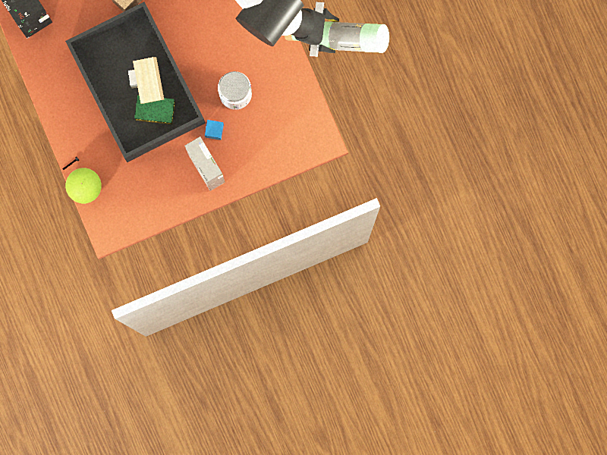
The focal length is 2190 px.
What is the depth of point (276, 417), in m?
5.79
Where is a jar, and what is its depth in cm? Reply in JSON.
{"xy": [234, 90], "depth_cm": 490.5}
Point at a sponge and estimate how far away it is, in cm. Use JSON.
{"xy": [155, 111], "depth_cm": 498.3}
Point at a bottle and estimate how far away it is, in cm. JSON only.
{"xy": [353, 36], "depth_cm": 465.5}
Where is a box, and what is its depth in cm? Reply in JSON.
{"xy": [205, 164], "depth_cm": 482.3}
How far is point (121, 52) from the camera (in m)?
5.03
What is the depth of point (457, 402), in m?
5.79
